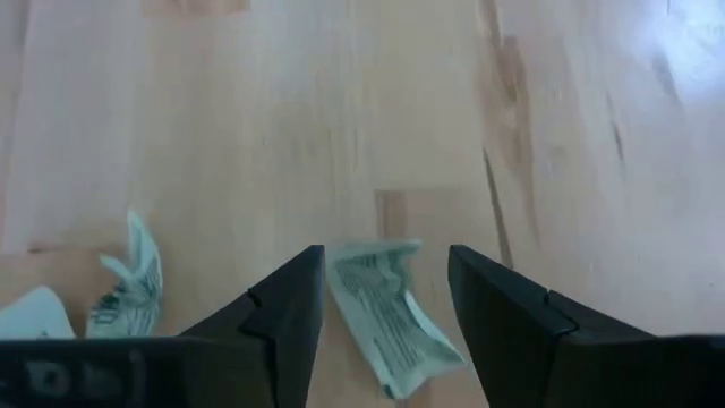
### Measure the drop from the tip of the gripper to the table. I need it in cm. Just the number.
2.0

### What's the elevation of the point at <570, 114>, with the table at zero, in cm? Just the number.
0.0

